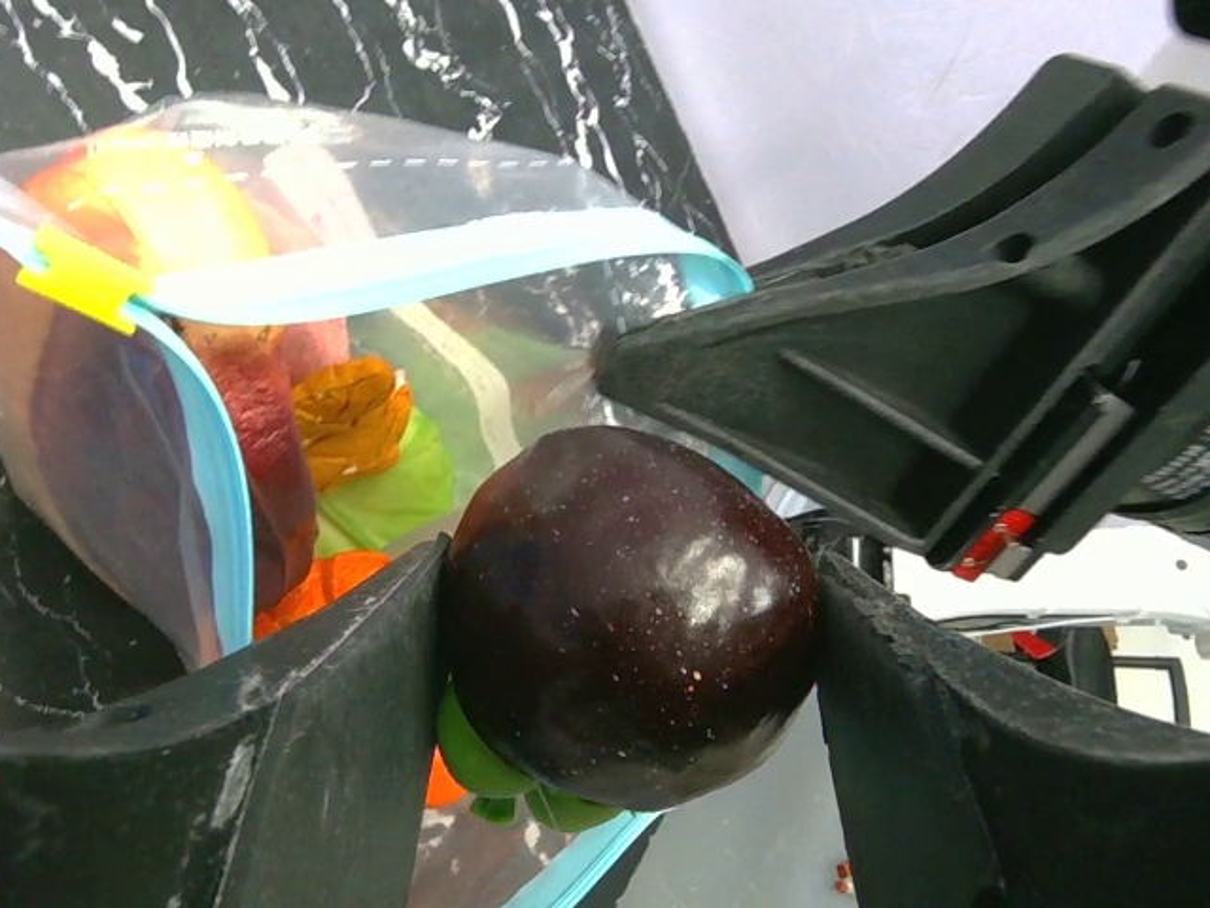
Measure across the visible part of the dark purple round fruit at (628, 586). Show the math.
Actual size ≈ 5.8 cm
Endpoints: (628, 430), (628, 810)
Size in pixels = 810 - 430 = 380 px
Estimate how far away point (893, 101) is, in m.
0.630
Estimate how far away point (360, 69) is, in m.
0.427
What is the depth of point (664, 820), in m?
0.536
